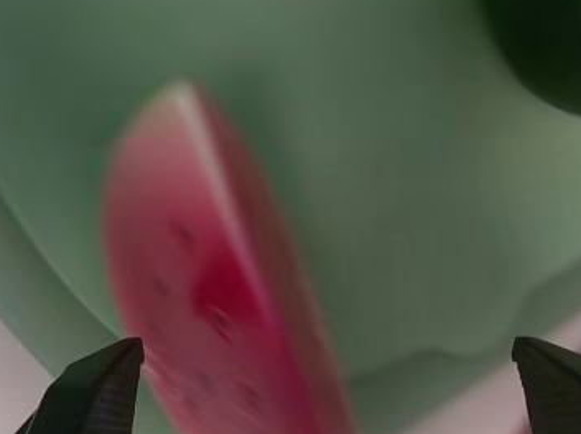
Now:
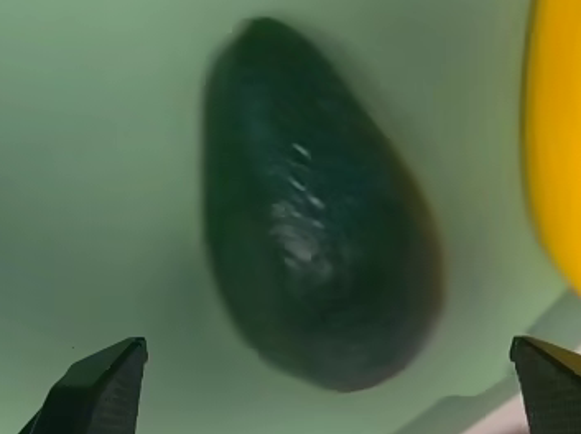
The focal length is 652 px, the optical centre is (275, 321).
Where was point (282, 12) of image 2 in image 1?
out of view
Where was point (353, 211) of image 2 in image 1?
out of view
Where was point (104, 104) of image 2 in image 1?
out of view
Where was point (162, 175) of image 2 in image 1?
out of view
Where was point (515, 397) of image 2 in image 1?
out of view
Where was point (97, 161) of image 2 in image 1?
out of view
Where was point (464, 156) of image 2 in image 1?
out of view
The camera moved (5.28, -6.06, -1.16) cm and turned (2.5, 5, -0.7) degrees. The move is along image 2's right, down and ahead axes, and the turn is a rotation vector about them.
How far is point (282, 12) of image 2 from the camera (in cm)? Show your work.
Same point in image 1: out of view, so can't triangulate
Depth by eye ≈ 17.8 cm
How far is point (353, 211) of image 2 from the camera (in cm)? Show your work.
Same point in image 1: out of view, so can't triangulate
Depth by eye ≈ 15.4 cm
